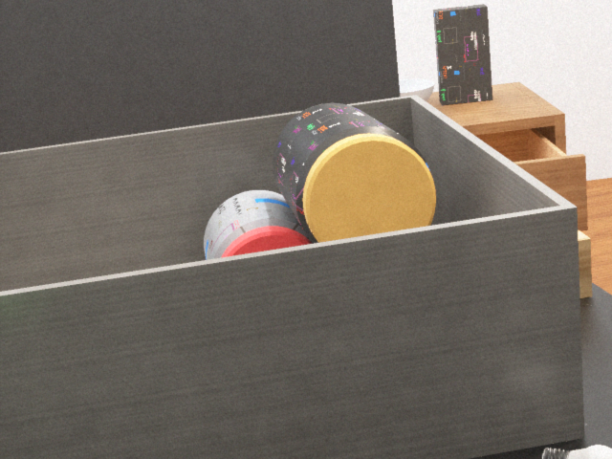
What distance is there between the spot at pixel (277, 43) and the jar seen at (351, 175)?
476 mm.
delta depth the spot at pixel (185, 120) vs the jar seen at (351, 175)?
447 mm.
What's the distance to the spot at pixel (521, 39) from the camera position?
3654 mm.
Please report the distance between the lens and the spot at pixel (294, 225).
679 mm.
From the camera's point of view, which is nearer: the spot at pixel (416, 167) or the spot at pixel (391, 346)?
The spot at pixel (391, 346).
